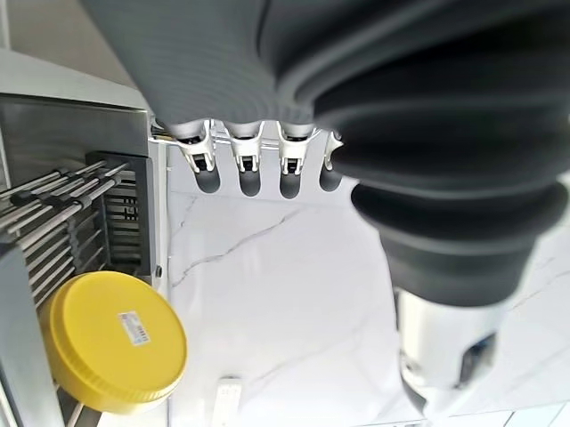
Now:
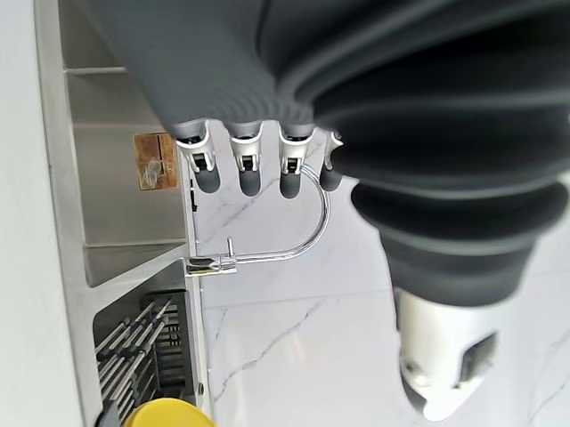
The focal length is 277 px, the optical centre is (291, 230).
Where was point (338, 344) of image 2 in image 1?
[307, 254]
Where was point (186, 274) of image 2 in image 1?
[150, 137]
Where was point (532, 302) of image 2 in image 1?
hidden
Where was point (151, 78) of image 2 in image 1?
on the gripper
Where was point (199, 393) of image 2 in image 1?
[157, 275]
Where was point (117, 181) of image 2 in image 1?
out of view
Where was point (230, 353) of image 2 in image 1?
[194, 244]
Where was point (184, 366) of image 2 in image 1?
[141, 244]
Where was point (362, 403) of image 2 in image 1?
[316, 309]
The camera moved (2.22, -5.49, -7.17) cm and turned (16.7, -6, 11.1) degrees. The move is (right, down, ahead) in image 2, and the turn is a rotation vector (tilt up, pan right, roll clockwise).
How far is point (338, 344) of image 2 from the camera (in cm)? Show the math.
Match in image 1: (307, 254)
Lens distortion: small
Corrected for the turn = (307, 254) rotated by (-16.7, 6, -11.1) degrees = (352, 333)
Disparity in x = 352 - 338 = 14 px
Pixels from centre = 352 - 291 = 61 px
Depth = (focal length · move right - pixels from centre · move ahead) / disparity = (277 · 2.22 - 61 · (-7.17)) / 14 = (614.94 - (-437.37)) / 14 = 1052.31 / 14 = 75.2 cm
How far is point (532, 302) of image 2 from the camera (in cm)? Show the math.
Match in image 1: hidden, so can't triangulate
Depth ≈ 72.2 cm
